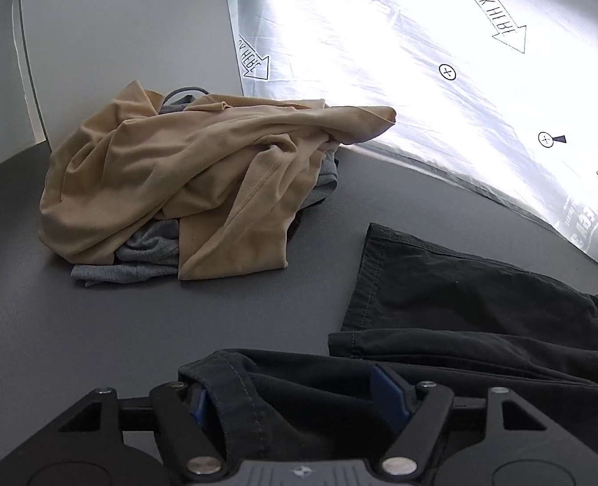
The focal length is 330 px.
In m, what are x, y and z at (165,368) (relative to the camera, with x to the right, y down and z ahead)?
(-0.109, 0.099, 0.239)

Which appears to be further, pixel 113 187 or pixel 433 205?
pixel 433 205

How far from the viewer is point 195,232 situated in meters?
0.32

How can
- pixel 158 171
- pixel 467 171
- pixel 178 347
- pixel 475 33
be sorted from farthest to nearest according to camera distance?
pixel 467 171
pixel 475 33
pixel 158 171
pixel 178 347

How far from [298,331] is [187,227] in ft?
0.50

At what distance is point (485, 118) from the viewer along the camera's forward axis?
1.504ft

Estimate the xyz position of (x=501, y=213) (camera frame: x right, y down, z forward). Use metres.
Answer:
(0.341, -0.061, 0.485)

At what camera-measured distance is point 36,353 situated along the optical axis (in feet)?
0.75

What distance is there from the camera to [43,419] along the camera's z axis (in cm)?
18.3

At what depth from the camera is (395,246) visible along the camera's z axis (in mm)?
367

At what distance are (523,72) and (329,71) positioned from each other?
346 mm

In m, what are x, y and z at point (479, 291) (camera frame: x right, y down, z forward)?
(0.188, 0.045, 0.306)

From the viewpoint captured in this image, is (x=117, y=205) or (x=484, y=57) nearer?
(x=117, y=205)

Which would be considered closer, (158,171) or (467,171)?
(158,171)

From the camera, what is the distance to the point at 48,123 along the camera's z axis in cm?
33.0

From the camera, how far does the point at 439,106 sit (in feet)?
1.61

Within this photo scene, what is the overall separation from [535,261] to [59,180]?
25.47 inches

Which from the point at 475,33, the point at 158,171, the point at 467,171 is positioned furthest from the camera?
the point at 467,171

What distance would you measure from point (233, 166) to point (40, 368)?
270 mm

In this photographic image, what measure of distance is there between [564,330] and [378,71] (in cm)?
48.9

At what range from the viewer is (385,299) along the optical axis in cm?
30.5

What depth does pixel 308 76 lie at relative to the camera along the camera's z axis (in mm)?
589

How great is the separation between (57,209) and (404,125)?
0.55 meters
